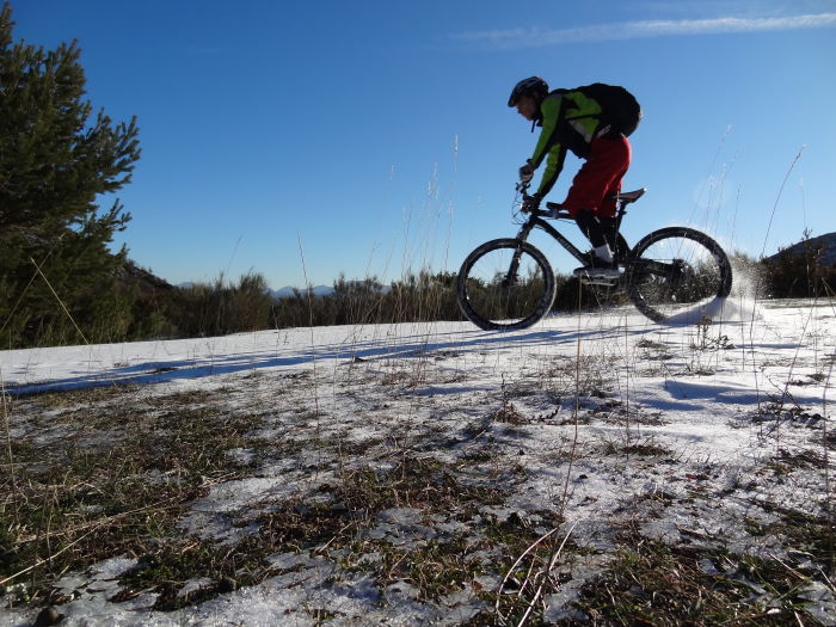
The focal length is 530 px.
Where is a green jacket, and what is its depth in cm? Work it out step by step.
Pixel: (564, 133)
Edge pixels: (538, 194), (581, 92)
Span in the image = √((581 − 538)² + (194 − 92)²) = 111 px
Real span ≈ 70.0 cm
Depth = focal length × real span ÷ span in the image = 530 × 70.0 ÷ 111 = 334.2 cm
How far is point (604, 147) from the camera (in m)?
3.37
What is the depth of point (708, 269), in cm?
363.1
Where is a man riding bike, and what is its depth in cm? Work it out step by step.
Pixel: (591, 179)
Edge pixels: (539, 77), (618, 272)
Span in the image = √((618 − 539)² + (272 − 77)²) = 210 px
Real span ≈ 137.1 cm
Depth = focal length × real span ÷ span in the image = 530 × 137.1 ÷ 210 = 346.0 cm
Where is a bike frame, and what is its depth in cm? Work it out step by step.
Pixel: (560, 237)
Edge pixels: (520, 228), (620, 228)
Span in the image = 620 − 520 = 100 px
Real span ≈ 72.1 cm
Depth = focal length × real span ÷ span in the image = 530 × 72.1 ÷ 100 = 382.1 cm
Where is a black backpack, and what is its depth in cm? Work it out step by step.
Pixel: (613, 106)
Edge pixels: (560, 90), (638, 123)
Span in the image = √((638 − 560)² + (123 − 90)²) = 85 px
Real span ≈ 52.1 cm
Depth = focal length × real span ÷ span in the image = 530 × 52.1 ÷ 85 = 324.9 cm
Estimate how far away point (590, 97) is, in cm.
330.6
